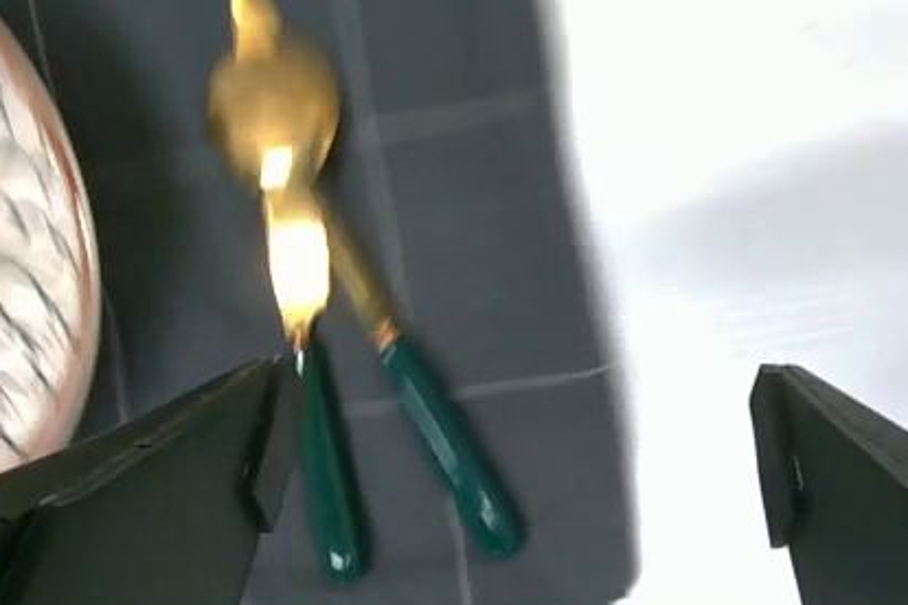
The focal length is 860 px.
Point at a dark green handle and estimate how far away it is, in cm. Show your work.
Location: (485, 509)
Edge pixels: (391, 342), (512, 555)
Size in the image = sqrt((512 - 391)**2 + (555 - 342)**2) = 245 px
True size ~ 8.1 cm
Depth = focal length * true size / size in the image = 860 * 8.1 / 245 = 28.4 cm
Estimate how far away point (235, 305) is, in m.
0.27
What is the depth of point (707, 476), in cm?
28.4
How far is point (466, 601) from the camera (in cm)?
28.5
